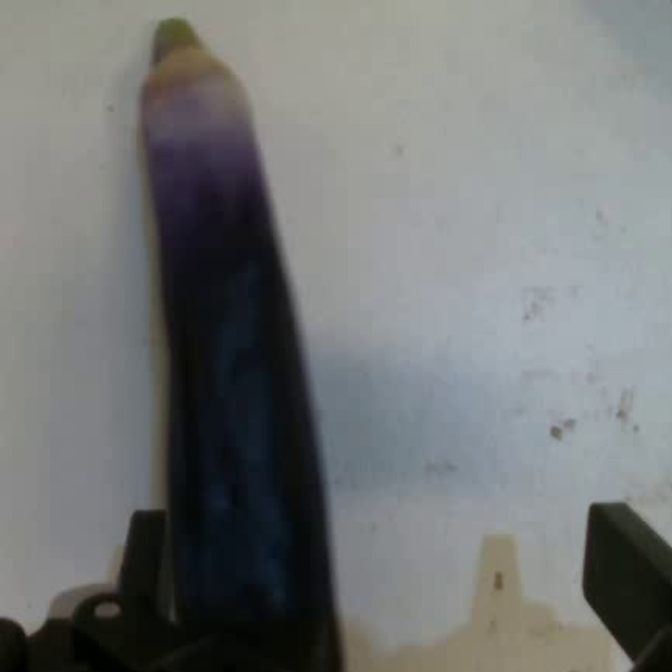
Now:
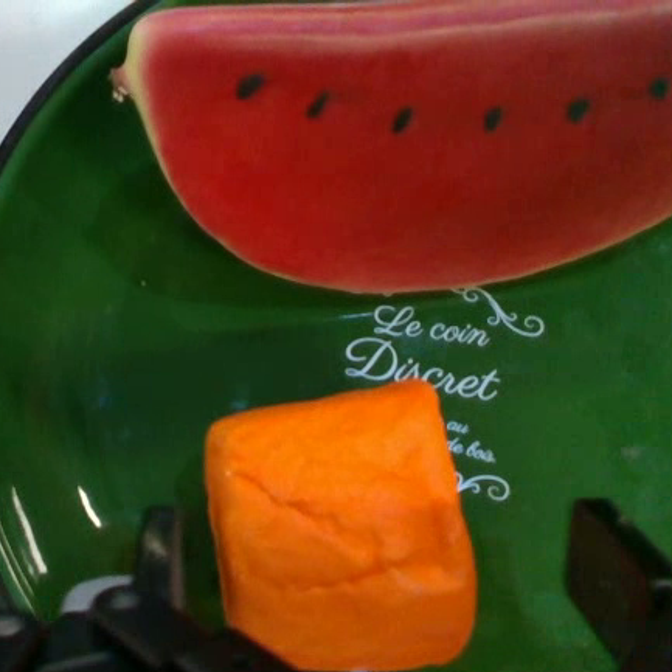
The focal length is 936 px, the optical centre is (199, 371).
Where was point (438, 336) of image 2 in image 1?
out of view
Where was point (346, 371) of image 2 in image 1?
out of view
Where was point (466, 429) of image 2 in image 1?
out of view
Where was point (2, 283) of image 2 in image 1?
out of view
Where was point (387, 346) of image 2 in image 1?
out of view
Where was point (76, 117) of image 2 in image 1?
out of view
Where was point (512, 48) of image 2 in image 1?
out of view
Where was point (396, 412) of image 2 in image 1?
out of view
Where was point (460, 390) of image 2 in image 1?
out of view
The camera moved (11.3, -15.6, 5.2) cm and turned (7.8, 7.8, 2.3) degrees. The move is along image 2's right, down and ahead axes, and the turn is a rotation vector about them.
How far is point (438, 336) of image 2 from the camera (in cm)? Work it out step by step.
Same point in image 1: out of view, so can't triangulate
Depth by eye ≈ 24.5 cm
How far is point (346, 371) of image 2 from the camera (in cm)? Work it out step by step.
Same point in image 1: out of view, so can't triangulate
Depth by eye ≈ 24.2 cm
